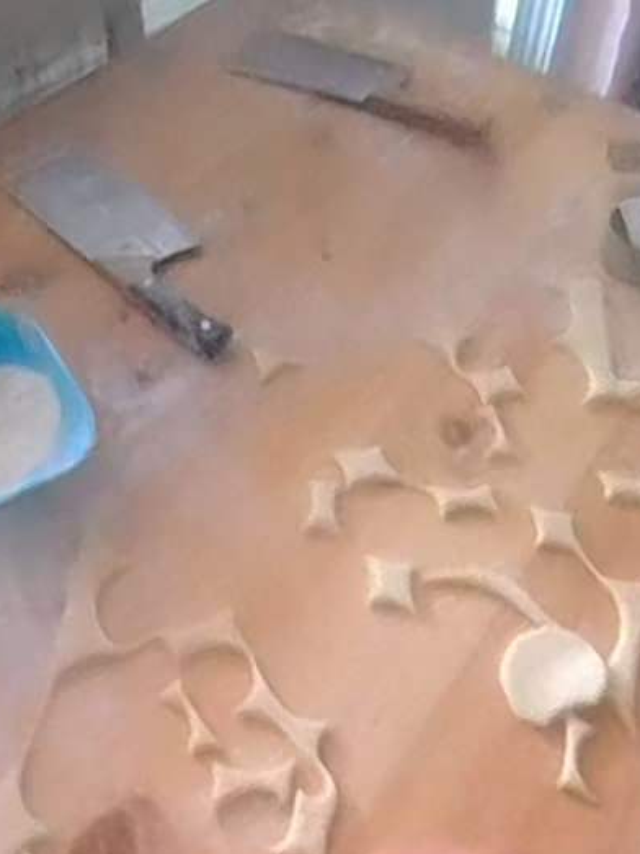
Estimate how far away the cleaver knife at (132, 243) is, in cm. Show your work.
Opposite edges: (28, 164), (232, 340)
Physical span across the line of sight ≈ 21.8 cm
Span in pixels = √((232 − 28)² + (340 − 164)²) = 269 px
Focal length ≈ 990 px
Distance from the camera = focal length × physical span ÷ span in pixels = 990 × 21.8 ÷ 269 = 80.2 cm
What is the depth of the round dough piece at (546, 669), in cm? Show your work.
Opposite edges: (498, 675), (608, 675)
Physical span across the line of sight ≈ 6.6 cm
Span in pixels = 608 − 498 = 110 px
Distance from the camera = focal length × physical span ÷ span in pixels = 990 × 6.6 ÷ 110 = 59.4 cm
